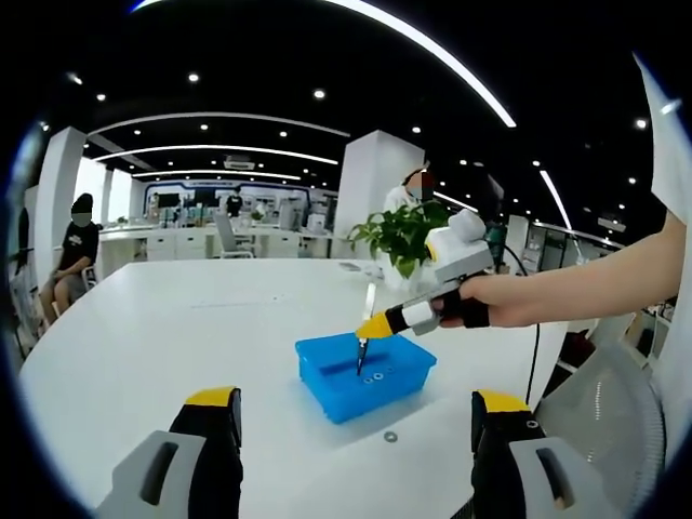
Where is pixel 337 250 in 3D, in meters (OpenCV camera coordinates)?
(-0.335, -0.510, 3.604)

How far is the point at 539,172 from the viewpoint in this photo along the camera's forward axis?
2.642 metres

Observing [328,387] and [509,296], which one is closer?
[509,296]

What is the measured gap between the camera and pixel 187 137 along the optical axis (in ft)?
9.162

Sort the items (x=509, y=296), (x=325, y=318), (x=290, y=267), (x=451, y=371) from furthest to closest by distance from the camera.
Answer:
1. (x=290, y=267)
2. (x=325, y=318)
3. (x=451, y=371)
4. (x=509, y=296)

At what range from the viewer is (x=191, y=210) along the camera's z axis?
12.925 ft

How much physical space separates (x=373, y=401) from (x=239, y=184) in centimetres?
564.0

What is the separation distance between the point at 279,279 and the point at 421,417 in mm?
660

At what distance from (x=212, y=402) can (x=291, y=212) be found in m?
3.414

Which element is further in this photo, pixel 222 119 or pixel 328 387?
pixel 222 119

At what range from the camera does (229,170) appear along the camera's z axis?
4.278 metres

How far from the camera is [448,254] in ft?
0.760

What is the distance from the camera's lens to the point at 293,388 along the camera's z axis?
278 millimetres

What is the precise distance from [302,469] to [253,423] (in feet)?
0.266

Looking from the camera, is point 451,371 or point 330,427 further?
point 451,371

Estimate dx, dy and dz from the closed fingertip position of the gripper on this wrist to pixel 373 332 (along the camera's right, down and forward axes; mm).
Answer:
(13, -1, 140)

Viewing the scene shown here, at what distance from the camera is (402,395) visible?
283mm

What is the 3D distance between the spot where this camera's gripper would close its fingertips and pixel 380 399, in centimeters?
16.6

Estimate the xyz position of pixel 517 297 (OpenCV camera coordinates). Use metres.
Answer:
(0.162, 0.016, 0.193)

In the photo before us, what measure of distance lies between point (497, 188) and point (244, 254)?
2244 millimetres

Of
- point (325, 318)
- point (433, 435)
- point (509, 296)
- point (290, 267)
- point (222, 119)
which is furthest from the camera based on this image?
point (222, 119)

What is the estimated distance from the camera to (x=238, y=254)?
1829 millimetres

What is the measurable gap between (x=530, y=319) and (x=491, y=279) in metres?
0.064

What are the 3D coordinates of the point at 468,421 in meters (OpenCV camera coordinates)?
(0.148, 0.187, 0.240)

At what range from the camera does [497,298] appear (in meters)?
0.206

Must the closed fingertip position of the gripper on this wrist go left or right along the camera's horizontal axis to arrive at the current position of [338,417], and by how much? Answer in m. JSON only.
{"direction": "left", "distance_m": 0.026}

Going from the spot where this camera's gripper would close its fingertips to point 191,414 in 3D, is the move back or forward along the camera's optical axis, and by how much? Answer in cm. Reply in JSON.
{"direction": "back", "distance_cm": 5.4}
